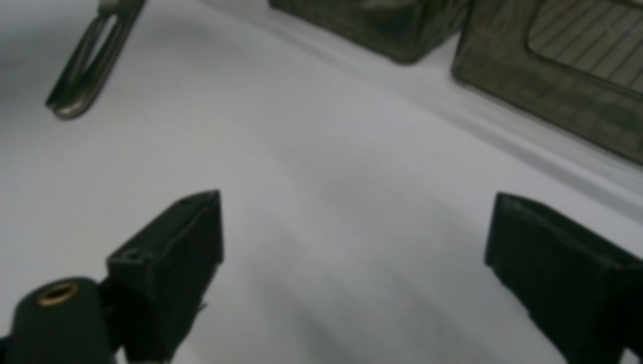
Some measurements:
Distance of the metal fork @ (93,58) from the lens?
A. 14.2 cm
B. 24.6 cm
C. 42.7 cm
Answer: B.
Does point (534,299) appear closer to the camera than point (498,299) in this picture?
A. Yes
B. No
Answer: A.
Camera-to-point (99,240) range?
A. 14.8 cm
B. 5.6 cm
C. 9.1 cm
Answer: A.
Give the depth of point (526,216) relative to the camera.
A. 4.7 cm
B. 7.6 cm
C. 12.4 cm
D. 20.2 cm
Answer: B.
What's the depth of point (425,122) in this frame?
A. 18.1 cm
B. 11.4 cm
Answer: A.
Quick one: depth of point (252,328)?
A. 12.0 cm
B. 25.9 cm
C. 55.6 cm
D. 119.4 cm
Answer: A.
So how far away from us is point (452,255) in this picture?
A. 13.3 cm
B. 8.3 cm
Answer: A.
